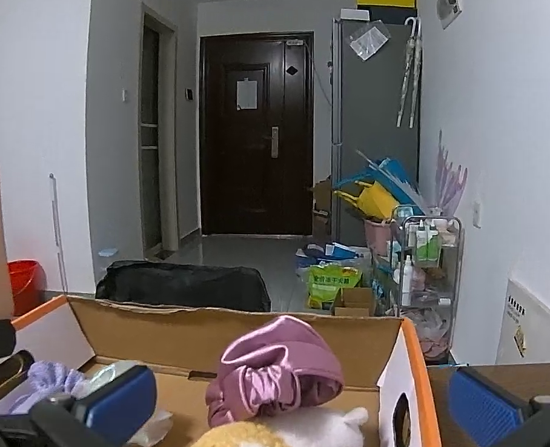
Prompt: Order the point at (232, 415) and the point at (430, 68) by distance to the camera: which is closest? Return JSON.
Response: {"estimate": "point at (232, 415)"}

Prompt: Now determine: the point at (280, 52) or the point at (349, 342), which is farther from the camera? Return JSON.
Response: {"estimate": "point at (280, 52)"}

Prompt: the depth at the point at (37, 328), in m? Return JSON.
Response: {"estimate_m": 0.36}

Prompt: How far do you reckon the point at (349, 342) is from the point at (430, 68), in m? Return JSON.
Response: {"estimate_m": 2.36}

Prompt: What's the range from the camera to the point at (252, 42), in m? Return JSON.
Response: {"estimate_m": 4.38}

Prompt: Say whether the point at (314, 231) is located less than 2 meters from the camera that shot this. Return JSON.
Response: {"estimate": false}

